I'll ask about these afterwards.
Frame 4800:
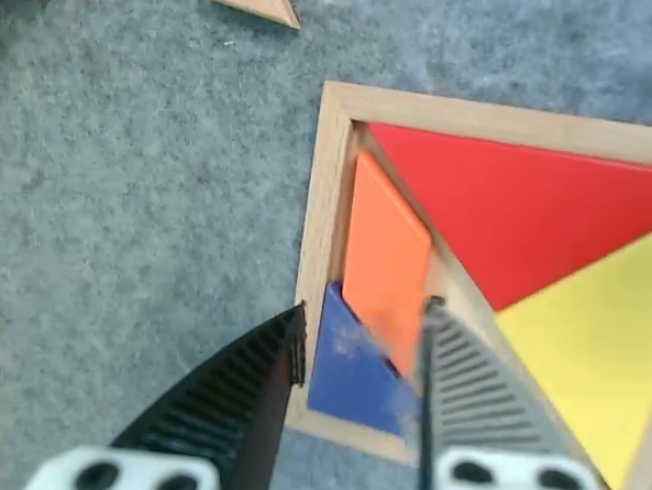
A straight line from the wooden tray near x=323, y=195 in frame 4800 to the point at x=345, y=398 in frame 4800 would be 0.070 meters long.
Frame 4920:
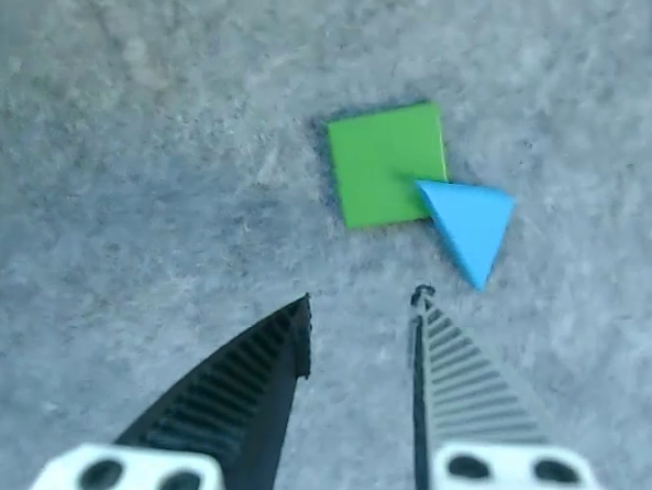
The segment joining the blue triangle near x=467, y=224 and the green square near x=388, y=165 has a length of 0.031 meters.
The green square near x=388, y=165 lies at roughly 0.157 meters from the camera.
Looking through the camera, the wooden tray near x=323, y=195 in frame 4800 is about 0.154 meters away.
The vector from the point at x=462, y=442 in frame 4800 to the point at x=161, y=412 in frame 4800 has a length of 0.051 meters.
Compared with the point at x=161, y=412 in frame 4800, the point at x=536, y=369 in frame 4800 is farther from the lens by 0.061 meters.
